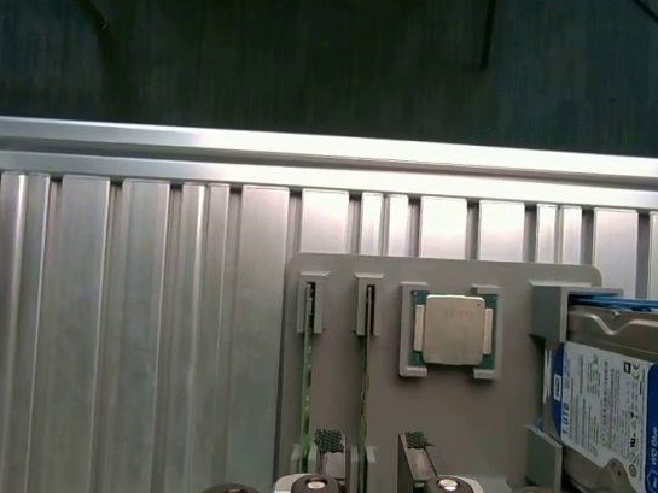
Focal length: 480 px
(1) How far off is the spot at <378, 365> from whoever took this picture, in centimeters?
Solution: 30.3cm
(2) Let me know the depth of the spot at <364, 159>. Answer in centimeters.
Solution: 32.2cm
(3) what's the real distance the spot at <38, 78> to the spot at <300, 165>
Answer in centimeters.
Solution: 116.5cm
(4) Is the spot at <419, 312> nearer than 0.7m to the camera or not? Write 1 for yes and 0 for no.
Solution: 1
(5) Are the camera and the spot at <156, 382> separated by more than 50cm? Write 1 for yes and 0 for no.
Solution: 0
